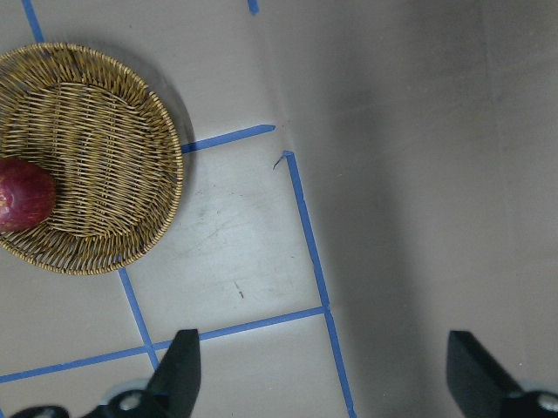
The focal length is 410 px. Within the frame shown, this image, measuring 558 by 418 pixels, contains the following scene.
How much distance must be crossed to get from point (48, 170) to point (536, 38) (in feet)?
1.869

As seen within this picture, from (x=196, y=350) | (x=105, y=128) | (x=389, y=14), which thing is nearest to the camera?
(x=196, y=350)

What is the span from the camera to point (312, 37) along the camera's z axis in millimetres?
441

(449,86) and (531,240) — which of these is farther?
(531,240)

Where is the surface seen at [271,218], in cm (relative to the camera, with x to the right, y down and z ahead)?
(-1.8, 1.2, 49.5)

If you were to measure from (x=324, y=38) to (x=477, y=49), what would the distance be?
0.167 meters

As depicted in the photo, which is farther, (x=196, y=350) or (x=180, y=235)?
(x=180, y=235)

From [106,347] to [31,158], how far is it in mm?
261

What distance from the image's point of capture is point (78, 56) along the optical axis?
1.383ft

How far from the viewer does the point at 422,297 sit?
1.717 feet

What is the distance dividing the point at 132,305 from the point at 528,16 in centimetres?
57.4

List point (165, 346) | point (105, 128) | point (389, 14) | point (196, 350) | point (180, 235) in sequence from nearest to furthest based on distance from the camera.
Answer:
point (196, 350) < point (389, 14) < point (105, 128) < point (180, 235) < point (165, 346)

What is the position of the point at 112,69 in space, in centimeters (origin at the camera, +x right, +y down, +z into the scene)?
(-18.2, -14.6, 42.5)

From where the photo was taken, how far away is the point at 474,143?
0.471 m

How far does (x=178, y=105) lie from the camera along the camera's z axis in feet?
1.510

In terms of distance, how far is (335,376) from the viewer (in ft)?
1.818

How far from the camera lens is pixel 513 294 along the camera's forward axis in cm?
52.3

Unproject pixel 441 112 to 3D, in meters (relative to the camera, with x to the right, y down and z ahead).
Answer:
(0.176, -0.109, 0.462)

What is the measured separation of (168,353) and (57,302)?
0.480 metres

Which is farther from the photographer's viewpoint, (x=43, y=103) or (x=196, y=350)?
(x=43, y=103)

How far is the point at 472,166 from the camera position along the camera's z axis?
47.9cm

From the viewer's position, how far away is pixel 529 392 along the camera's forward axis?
0.104 metres

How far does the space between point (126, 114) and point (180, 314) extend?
0.258m
